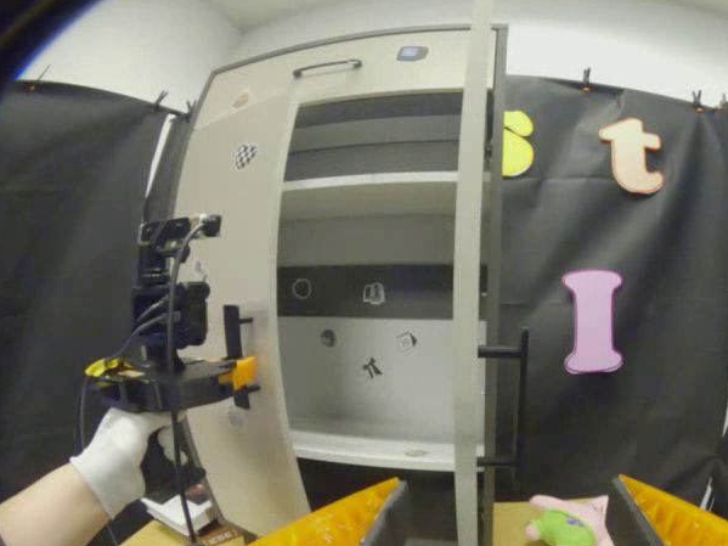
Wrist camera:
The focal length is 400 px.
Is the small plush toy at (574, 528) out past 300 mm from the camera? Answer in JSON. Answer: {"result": true}
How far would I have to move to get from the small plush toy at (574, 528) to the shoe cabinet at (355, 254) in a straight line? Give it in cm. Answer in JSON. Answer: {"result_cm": 86.1}
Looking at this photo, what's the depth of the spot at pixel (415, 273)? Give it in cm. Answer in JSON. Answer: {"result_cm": 85.9}
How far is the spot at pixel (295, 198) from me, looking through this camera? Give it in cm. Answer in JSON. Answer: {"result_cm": 62.8}
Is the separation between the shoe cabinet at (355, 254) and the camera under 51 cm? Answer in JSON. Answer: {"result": false}
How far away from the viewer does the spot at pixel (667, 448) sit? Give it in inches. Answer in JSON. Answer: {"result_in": 31.2}
